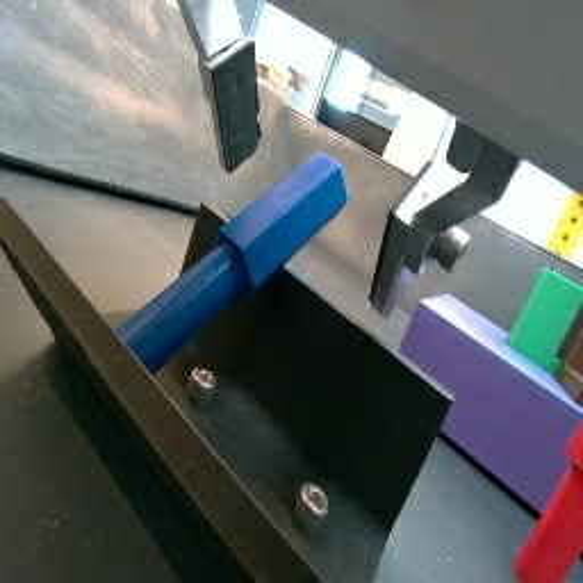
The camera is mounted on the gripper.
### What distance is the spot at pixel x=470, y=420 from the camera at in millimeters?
220 mm

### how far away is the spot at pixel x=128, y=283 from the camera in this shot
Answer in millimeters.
189 mm

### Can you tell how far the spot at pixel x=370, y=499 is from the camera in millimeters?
125 mm

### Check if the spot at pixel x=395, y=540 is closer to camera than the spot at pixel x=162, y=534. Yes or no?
no

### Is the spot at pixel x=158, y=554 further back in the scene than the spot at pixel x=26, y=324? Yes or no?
no

